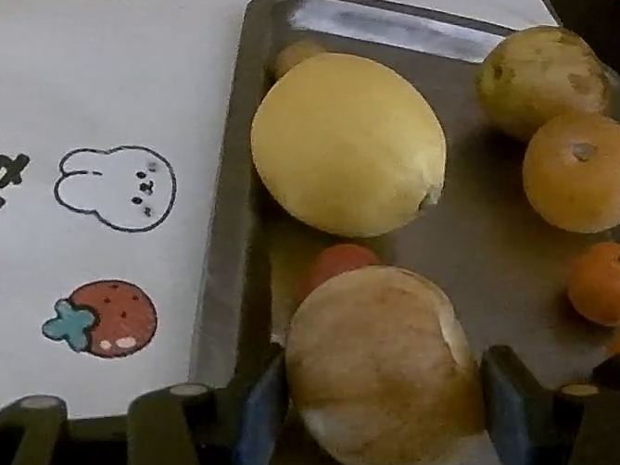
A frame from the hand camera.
What's the minimum gripper opening that fits around the big yellow fruit at column 344, row 143 (inches)? Number only.
Answer:
2.2
What's the distance from my viewpoint to the big yellow fruit at column 344, row 143 (inches)? Number only.
Answer:
7.8
Tell me the distance between the camera and the tan round fruit at column 380, row 364. [inches] Number only.
Answer:
5.2
Quick check: how far is the big yellow fruit at column 344, row 143 from the tan round fruit at column 380, row 364 (inches)? Number only.
Answer:
3.3
